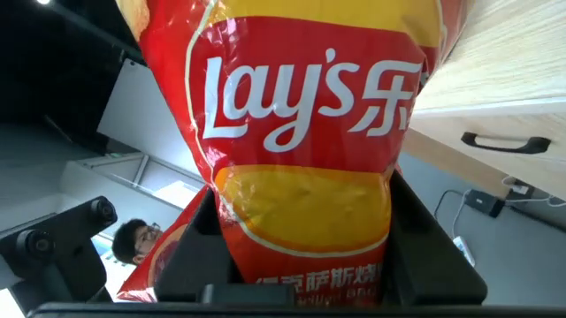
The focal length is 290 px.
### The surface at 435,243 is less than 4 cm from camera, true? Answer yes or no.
no

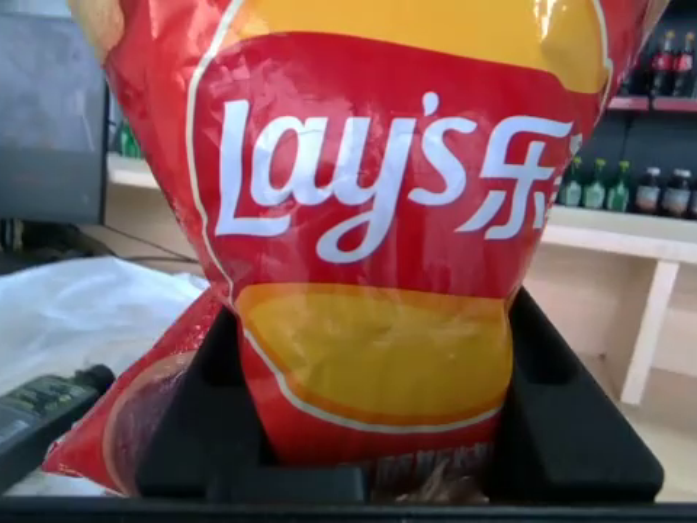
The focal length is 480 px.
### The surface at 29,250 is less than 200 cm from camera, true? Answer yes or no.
yes

